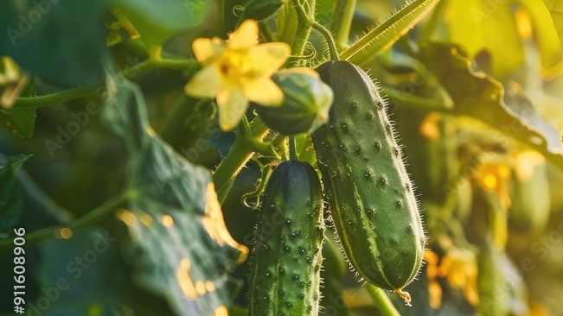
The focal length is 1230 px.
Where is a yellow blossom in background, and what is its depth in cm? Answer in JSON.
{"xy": [237, 72], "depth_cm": 49.6}
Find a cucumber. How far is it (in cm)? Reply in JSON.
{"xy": [367, 181], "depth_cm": 53.3}
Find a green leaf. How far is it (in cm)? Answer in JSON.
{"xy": [170, 214], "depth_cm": 55.7}
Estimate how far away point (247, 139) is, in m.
0.56
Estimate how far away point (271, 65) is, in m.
0.50
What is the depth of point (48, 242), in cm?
59.4
